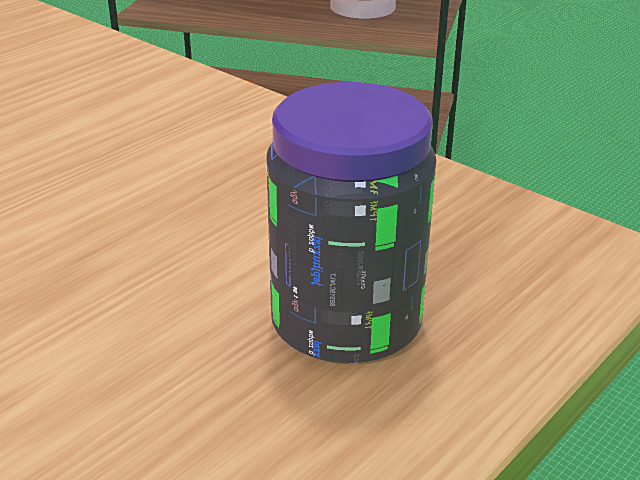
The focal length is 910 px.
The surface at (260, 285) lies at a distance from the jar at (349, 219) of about 11.3 cm.
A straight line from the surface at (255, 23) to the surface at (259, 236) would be 99.2 cm long.
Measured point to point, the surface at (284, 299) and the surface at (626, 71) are 209.7 cm apart.
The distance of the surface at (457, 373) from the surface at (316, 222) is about 10.1 cm.
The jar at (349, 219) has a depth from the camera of 36.2 cm.
